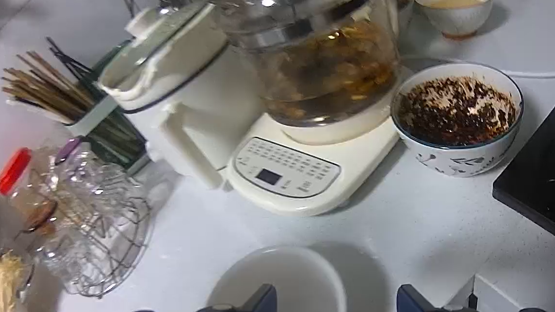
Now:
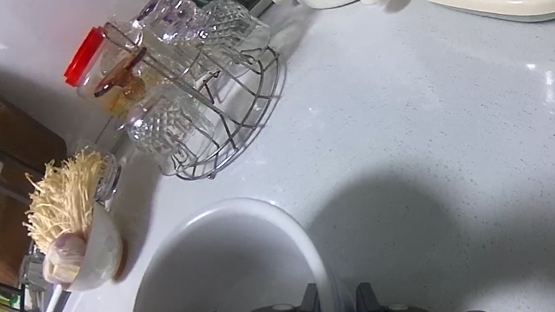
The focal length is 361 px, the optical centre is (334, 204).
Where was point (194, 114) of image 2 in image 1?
[89, 252]
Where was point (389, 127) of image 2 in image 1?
[204, 287]
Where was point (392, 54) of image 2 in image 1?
[217, 229]
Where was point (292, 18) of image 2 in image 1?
[165, 176]
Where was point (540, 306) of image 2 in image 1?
out of view
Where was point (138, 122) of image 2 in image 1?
[51, 254]
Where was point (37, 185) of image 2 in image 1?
out of view
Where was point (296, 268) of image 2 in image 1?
out of view
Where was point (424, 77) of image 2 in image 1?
[231, 252]
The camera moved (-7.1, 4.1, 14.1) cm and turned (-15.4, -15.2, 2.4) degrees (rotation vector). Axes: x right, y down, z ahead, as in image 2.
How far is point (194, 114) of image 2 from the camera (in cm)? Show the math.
In image 1: (89, 252)
Lens distortion: too large to triangulate
Depth ≈ 28.8 cm
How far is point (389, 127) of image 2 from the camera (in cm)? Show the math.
In image 1: (204, 287)
Lens distortion: too large to triangulate
Depth ≈ 23.8 cm
